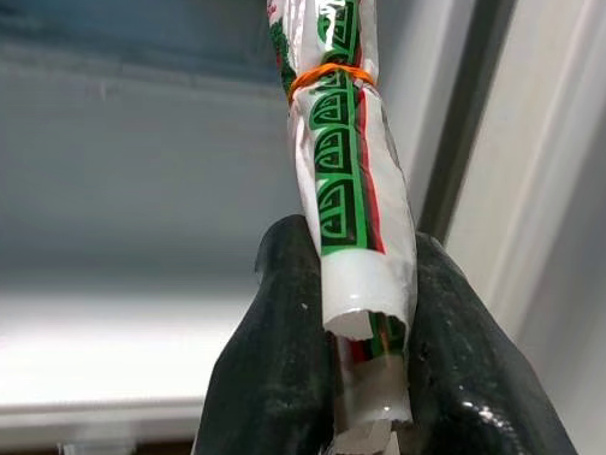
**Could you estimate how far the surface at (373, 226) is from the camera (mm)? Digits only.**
67

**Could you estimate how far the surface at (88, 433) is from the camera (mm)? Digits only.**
317

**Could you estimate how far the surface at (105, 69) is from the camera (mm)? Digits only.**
403

